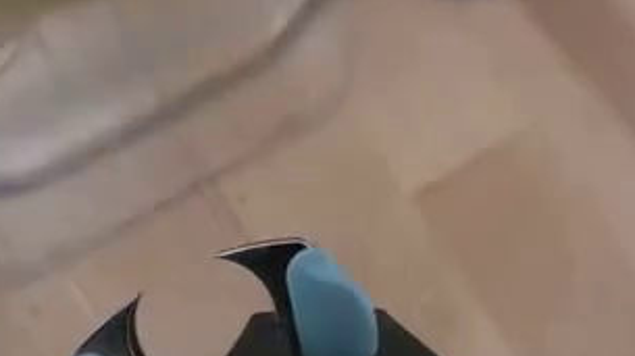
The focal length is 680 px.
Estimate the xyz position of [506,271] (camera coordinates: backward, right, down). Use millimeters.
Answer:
(-197, 53, 27)

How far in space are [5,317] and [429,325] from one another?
0.120 metres

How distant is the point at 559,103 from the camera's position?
8.49 inches

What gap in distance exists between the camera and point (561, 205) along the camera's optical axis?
205 mm

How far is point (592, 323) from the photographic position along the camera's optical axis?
0.637 ft

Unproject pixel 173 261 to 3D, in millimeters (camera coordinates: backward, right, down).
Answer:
(-189, -41, 24)

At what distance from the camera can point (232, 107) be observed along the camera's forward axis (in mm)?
206

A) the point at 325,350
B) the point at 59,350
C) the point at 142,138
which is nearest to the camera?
the point at 325,350

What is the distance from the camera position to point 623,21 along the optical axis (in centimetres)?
22.7

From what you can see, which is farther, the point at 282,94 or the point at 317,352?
the point at 282,94

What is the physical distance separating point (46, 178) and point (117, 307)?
0.045 metres

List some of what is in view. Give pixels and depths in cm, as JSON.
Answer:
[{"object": "blue staple remover", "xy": [305, 350], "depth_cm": 9.2}]

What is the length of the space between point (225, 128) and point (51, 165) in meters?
0.054

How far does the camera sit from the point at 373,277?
0.193 metres

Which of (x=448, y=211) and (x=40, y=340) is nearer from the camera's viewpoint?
(x=40, y=340)

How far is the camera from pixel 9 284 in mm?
183

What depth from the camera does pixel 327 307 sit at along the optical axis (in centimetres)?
9.2

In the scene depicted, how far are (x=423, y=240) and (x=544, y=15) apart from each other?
3.35 inches
